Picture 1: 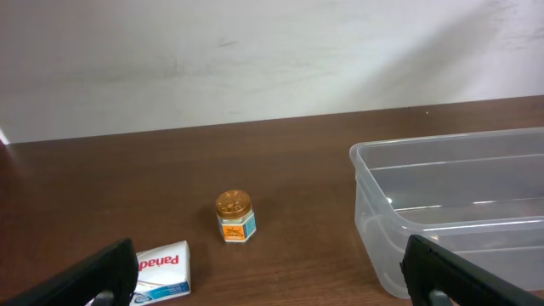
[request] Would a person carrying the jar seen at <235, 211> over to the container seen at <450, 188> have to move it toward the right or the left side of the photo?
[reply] Right.
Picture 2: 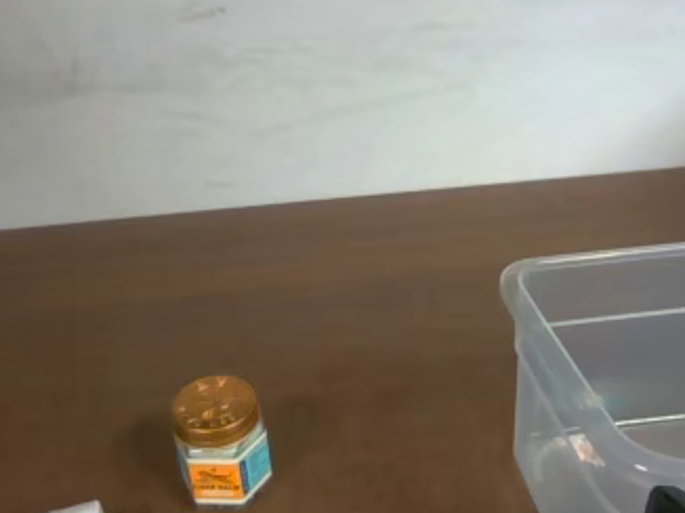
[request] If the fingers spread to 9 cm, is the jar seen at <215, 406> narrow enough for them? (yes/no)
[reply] Yes.
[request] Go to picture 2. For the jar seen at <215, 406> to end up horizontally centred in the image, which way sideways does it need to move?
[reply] Right.
